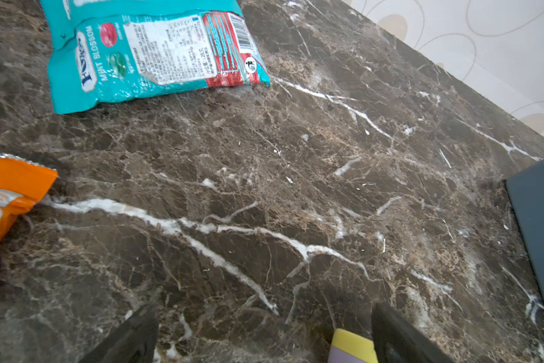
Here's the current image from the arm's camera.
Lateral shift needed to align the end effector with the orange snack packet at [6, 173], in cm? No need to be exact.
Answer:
14 centimeters to the left.
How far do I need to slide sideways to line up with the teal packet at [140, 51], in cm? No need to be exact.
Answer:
9 centimeters to the left.
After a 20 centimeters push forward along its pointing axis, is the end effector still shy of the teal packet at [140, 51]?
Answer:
No.
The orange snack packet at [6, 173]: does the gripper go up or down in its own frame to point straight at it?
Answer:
Up.
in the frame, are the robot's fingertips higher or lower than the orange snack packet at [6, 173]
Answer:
Lower.
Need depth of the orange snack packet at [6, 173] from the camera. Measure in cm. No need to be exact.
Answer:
Around 12 centimeters.
